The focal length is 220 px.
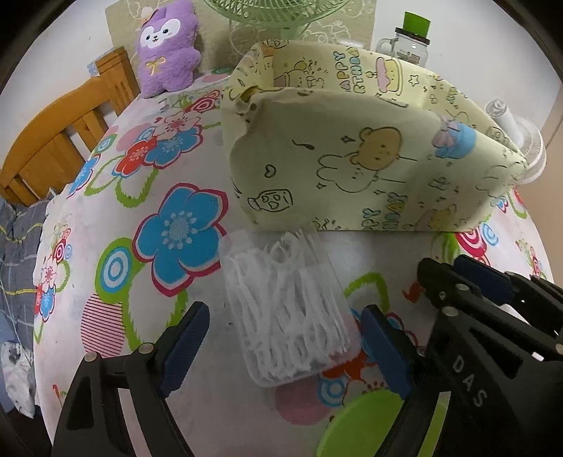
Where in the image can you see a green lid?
(362,425)

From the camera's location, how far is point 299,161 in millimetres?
86

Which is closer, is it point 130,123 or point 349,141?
point 349,141

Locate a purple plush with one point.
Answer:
(165, 46)

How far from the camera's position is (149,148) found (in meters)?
0.205

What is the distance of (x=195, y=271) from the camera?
13.7cm

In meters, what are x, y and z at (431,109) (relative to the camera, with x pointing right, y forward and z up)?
(0.159, 0.157, 0.147)

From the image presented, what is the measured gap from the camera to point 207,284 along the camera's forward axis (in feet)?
0.436

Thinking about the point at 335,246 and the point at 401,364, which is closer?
the point at 401,364

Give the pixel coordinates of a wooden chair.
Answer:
[53, 141]

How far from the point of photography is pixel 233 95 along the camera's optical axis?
6.0cm

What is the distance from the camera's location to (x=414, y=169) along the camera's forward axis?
0.085 metres

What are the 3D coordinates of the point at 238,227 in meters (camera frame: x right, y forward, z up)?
(-0.032, 0.152, 0.013)

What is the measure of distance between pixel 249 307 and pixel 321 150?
90 millimetres

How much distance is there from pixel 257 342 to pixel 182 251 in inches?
3.28

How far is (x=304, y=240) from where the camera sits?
5.16 inches

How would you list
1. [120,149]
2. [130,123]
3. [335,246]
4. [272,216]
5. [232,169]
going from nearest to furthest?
1. [232,169]
2. [272,216]
3. [335,246]
4. [120,149]
5. [130,123]

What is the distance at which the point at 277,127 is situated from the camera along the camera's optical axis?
69mm

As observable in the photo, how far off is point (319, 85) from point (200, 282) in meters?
0.206

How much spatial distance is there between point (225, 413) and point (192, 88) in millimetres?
455
